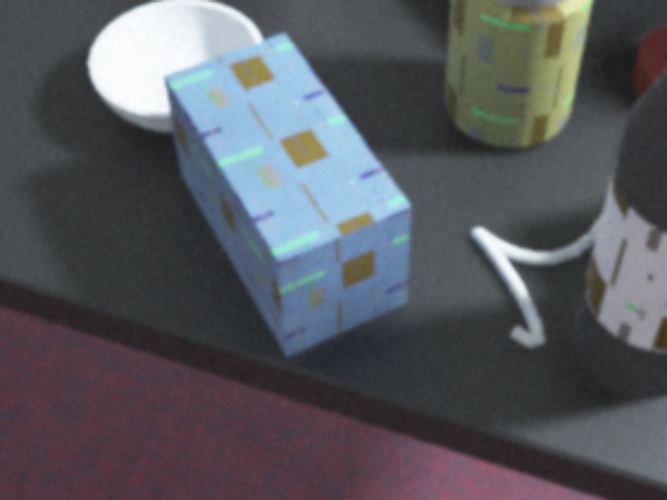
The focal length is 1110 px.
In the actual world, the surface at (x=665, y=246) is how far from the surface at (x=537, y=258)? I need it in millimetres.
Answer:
128 mm
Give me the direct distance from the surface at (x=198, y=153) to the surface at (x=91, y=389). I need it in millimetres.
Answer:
1085 mm
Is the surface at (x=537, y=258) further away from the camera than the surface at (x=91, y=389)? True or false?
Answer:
False
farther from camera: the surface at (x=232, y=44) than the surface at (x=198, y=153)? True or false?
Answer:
True
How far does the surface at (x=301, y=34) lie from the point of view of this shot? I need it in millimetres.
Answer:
641 mm
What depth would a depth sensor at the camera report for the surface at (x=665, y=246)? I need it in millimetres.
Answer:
406 mm
